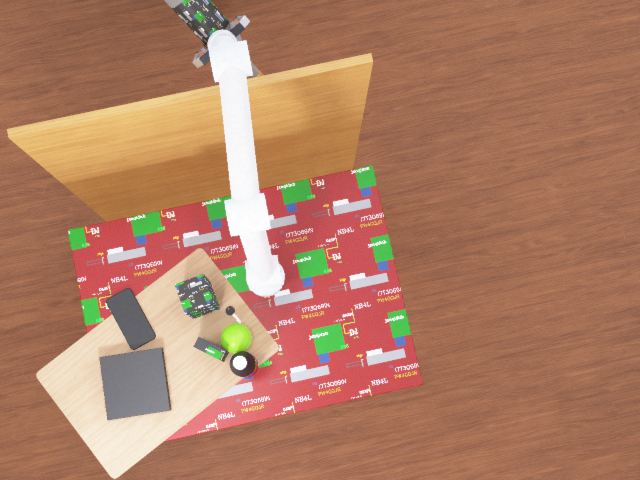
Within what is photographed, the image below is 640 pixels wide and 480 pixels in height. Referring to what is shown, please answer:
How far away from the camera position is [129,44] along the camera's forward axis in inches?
143.35

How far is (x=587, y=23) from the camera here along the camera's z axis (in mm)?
3667

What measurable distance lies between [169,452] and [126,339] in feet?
3.097

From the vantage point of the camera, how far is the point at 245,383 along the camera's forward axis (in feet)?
8.553

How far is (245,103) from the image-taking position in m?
2.125

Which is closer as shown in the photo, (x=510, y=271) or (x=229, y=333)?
(x=229, y=333)

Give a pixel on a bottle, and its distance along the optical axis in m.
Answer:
(243,364), 2.383 m

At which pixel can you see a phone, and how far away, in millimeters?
[131,318], 2618 millimeters

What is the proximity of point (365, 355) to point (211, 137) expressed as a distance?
0.666 meters

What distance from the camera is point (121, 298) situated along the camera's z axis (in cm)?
262.5

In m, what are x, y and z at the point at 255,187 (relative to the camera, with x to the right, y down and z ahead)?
(-0.127, -0.103, 2.079)

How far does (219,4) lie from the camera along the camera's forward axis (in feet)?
12.024

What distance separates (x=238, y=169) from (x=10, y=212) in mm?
1718

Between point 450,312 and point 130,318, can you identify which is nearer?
point 130,318

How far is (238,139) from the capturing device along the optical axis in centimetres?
209.4

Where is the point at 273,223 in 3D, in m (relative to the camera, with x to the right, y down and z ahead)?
(-0.117, -0.042, 2.665)

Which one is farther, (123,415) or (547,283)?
(547,283)

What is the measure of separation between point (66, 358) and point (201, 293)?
0.418m

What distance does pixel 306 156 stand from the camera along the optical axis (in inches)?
121.49
